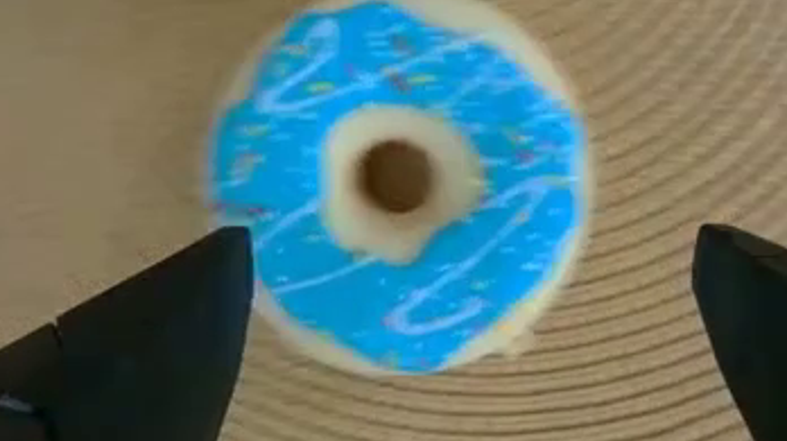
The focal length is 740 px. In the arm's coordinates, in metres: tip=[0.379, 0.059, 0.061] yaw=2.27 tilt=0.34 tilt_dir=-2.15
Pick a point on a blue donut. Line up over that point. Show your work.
Blue donut: at (392, 179)
Going straight down, the gripper lands at: (494, 233)
Gap right in the picture ≈ -0.023 m
Gap up in the picture ≈ 0.009 m
Picture right, in the arm's axes = (cos(yaw), sin(yaw)) = (cos(2.27), sin(2.27)) = (-0.644, 0.765)
Picture up, in the arm's axes = (-sin(yaw), cos(yaw)) = (-0.765, -0.644)
Move = gap right × picture right + gap up × picture up = -0.023 × (-0.644, 0.765) + 0.009 × (-0.765, -0.644) = (0.008, -0.023) m
Goal = tip + move = (0.379, 0.059) + (0.008, -0.023) = (0.387, 0.036) m
Distance to move = √(0.008² + (-0.023)²) = 0.024 m
Lined up before the move (within 0.02 m)? 0.024 ≥ 0.02, so no
